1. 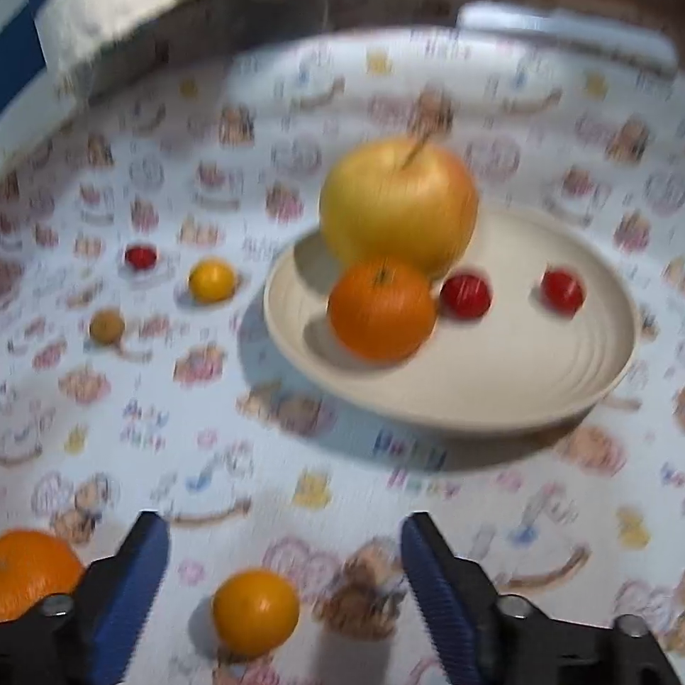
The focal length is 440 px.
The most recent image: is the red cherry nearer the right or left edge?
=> right
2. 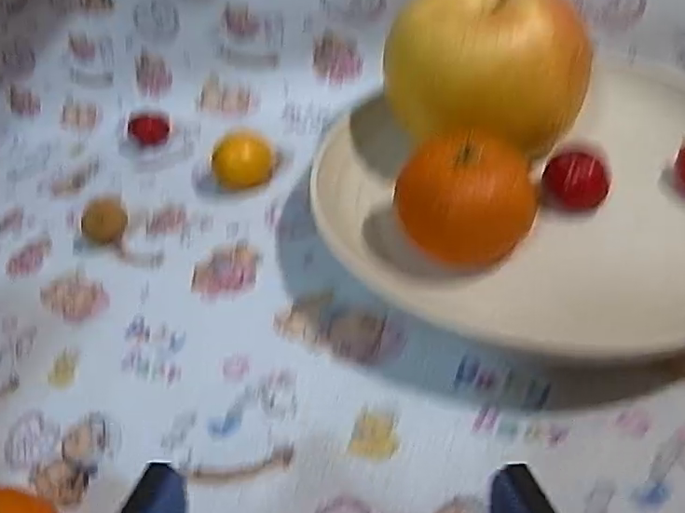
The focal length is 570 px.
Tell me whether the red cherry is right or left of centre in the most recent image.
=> right
